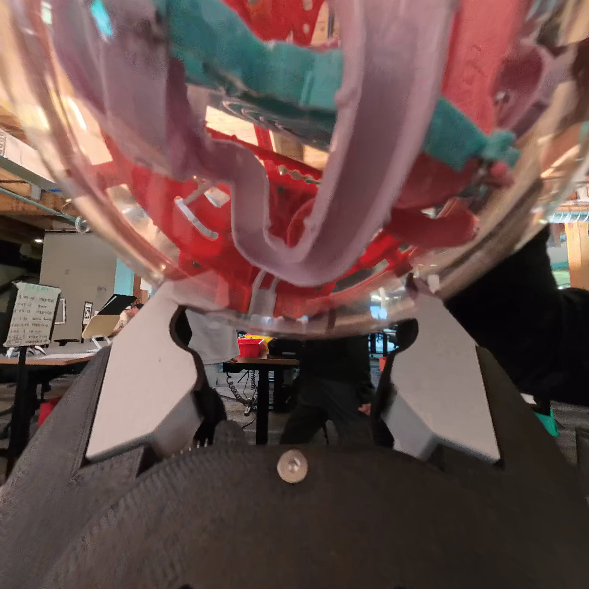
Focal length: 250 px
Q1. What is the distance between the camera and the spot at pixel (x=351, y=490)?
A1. I'd estimate 4.6 centimeters.

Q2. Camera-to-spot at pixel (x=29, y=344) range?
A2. Looks like 129.6 centimeters.

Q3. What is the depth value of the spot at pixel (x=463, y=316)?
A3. Close to 31.6 centimeters.

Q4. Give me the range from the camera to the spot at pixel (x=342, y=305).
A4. Roughly 8.7 centimeters.

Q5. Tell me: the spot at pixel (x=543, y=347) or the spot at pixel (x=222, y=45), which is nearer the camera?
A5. The spot at pixel (x=222, y=45), I think.

